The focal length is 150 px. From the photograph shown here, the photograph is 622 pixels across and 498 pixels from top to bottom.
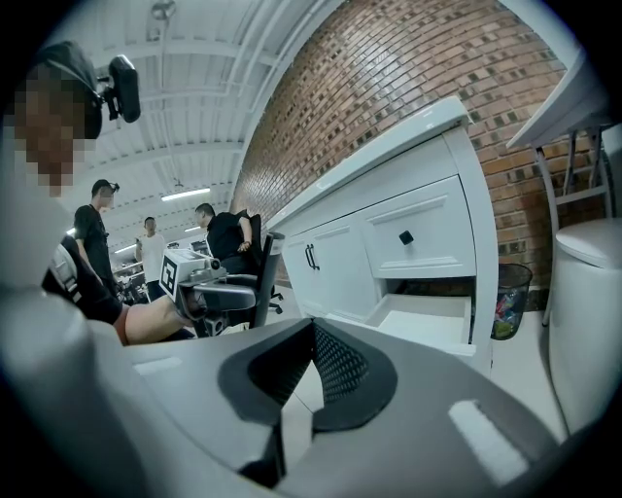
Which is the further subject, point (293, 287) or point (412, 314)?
point (293, 287)

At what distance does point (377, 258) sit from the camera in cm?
42.3

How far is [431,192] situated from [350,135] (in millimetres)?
822

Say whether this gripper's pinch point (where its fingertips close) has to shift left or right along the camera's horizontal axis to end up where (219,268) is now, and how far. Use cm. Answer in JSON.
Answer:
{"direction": "left", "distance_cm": 16.2}

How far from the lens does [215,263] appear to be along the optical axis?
0.24 m

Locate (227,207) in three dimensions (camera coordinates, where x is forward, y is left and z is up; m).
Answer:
(4.583, 2.910, 1.352)

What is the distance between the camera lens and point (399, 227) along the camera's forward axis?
1.133ft

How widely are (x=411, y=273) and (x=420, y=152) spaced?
0.988 feet

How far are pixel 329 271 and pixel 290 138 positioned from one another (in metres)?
1.45

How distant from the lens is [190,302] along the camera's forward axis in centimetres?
17.5

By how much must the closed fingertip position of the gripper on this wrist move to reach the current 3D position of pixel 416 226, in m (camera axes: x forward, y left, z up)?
(0.206, -0.260, 0.103)

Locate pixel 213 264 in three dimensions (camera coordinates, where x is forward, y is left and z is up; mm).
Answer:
(234, 177, -31)

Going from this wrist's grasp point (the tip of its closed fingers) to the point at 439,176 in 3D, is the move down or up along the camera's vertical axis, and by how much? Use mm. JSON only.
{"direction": "up", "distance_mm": 203}

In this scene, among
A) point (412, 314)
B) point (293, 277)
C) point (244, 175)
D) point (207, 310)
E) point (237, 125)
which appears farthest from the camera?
point (244, 175)

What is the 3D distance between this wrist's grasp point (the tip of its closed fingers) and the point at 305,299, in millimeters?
792

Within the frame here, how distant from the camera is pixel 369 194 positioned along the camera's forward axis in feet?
1.27

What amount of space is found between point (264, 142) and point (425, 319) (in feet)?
8.01

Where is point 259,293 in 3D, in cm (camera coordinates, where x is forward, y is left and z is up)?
(18.0, 6.8, -6.0)

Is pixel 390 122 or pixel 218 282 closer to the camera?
pixel 218 282

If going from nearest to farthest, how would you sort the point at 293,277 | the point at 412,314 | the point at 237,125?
the point at 412,314 < the point at 293,277 < the point at 237,125

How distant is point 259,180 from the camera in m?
2.19

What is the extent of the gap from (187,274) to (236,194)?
442.9cm

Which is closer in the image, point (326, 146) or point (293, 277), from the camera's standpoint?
point (293, 277)

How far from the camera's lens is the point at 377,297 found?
45.6 centimetres

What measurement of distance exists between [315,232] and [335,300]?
0.31 meters

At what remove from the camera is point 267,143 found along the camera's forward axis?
171.9 cm

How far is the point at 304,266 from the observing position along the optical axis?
767mm
